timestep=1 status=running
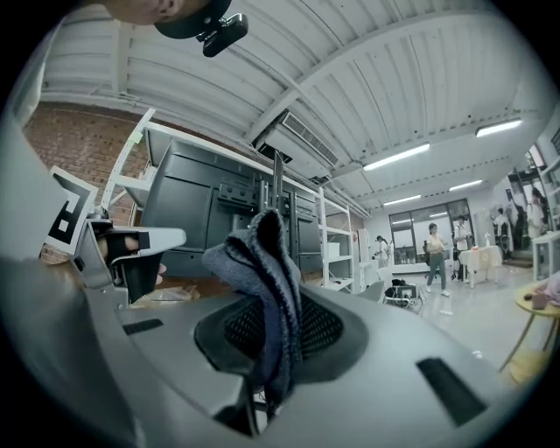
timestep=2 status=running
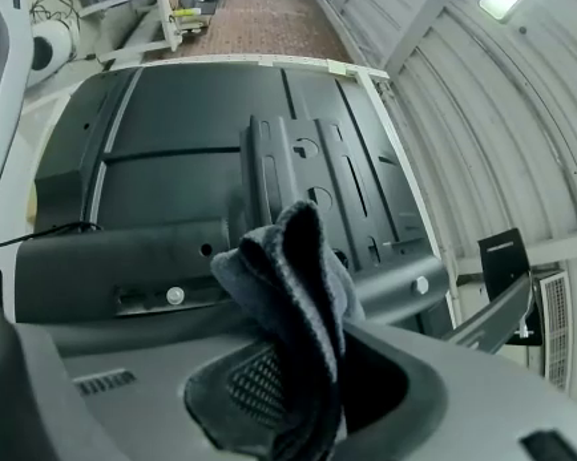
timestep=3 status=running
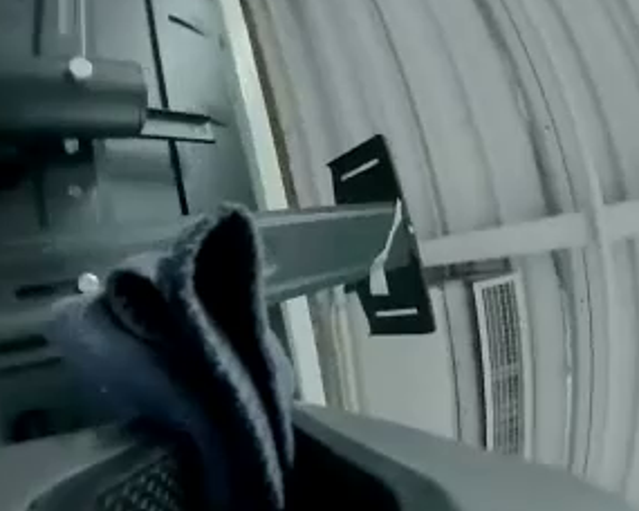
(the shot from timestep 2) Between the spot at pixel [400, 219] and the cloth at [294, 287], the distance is 1.1 ft.
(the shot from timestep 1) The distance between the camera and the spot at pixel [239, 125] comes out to 5.5 ft.
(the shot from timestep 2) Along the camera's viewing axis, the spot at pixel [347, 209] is 0.7 ft out.
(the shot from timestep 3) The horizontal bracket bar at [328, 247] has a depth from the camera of 1.0 ft.
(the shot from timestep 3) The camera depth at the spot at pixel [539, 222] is 3.5 ft.
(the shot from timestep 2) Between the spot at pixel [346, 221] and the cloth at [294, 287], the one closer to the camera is the cloth at [294, 287].
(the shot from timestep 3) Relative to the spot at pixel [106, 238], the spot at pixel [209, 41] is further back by 0.8 ft.
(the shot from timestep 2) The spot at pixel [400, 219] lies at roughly 1.1 ft from the camera.
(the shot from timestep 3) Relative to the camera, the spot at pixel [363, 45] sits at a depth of 5.4 ft.
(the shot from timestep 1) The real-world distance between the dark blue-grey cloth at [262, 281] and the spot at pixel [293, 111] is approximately 6.7 ft.
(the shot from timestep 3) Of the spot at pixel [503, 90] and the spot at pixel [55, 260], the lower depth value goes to the spot at pixel [55, 260].
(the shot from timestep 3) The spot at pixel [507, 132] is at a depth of 4.2 ft.
